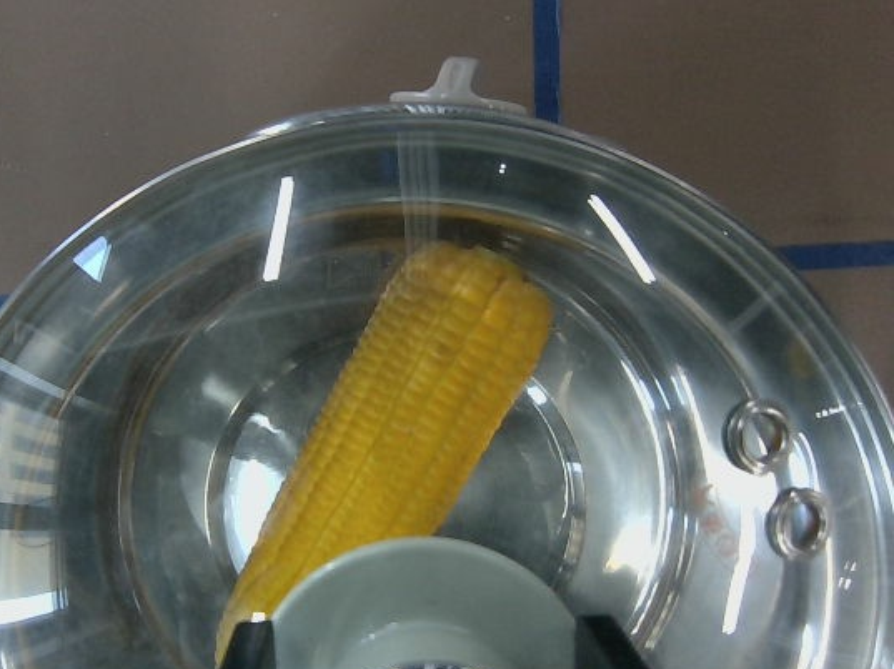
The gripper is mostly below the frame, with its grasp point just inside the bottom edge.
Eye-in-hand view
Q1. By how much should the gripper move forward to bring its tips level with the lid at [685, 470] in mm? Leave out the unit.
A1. 88

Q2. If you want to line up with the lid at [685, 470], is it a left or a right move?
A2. right

